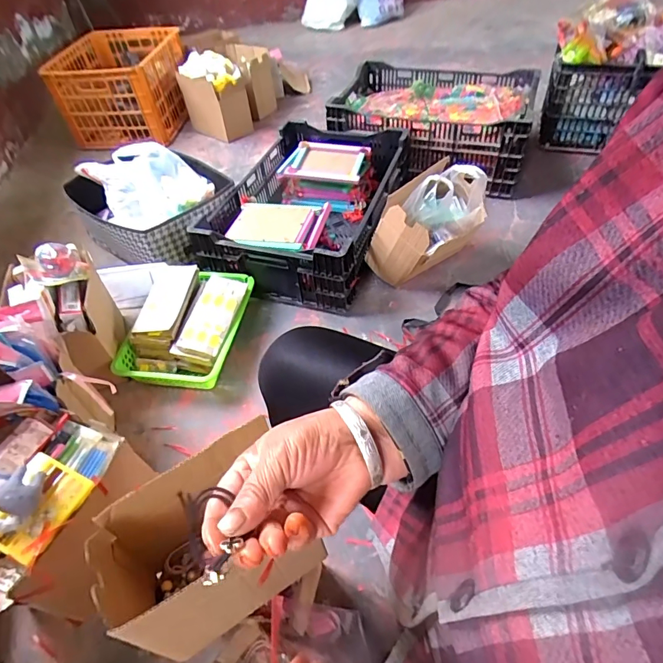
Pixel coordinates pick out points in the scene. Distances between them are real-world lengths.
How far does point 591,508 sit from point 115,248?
1.441 metres

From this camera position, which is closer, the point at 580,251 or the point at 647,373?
the point at 647,373

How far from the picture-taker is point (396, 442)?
0.295m

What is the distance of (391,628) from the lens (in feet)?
2.130

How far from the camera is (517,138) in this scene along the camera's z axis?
120.8 cm

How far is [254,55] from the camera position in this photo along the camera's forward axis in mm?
1868

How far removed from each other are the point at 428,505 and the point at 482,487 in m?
0.140

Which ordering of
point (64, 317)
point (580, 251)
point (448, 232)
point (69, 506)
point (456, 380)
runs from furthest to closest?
point (448, 232)
point (64, 317)
point (69, 506)
point (456, 380)
point (580, 251)

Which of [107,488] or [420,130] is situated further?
[420,130]

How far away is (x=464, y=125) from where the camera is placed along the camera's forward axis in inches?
49.73

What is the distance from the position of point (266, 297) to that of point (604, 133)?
4.133 feet

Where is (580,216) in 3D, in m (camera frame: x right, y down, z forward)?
(0.120, -0.056, 0.211)

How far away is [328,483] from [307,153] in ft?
4.022

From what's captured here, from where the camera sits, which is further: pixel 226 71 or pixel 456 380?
pixel 226 71

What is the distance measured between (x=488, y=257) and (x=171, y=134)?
1.603 meters

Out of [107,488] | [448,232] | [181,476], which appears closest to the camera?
[181,476]

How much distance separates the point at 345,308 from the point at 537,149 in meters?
1.052

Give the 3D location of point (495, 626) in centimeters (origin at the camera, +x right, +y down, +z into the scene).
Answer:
(7.1, 12.8, 18.9)

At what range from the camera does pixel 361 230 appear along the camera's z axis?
1062 mm

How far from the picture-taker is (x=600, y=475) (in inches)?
6.72

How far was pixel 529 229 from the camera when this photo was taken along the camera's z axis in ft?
4.064

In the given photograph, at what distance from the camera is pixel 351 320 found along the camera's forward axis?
3.445ft

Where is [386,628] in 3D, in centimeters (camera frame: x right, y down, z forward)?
(8.2, 44.3, 65.1)
